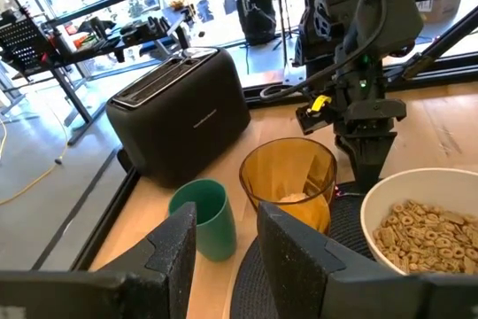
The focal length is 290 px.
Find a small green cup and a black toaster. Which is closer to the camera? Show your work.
Small green cup: pixel (203, 191), depth ≈ 38.5 cm
Black toaster: pixel (180, 113), depth ≈ 47.4 cm
Comparison: 38.5 < 47.4
Closer to the camera: small green cup
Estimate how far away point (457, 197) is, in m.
0.312
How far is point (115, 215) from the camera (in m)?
0.540
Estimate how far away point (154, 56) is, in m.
3.102
